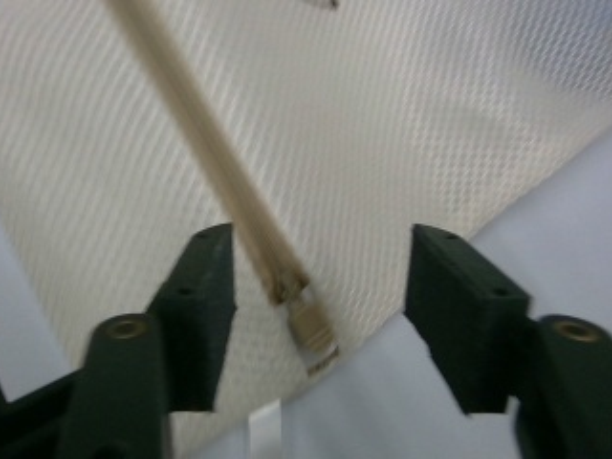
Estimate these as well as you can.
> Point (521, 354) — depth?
Approximately 2.8 in.
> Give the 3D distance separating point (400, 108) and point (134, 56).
4.4 in
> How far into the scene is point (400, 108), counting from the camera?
7.2 in.
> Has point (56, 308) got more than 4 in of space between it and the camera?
Yep
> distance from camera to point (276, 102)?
Depth: 6.7 in.
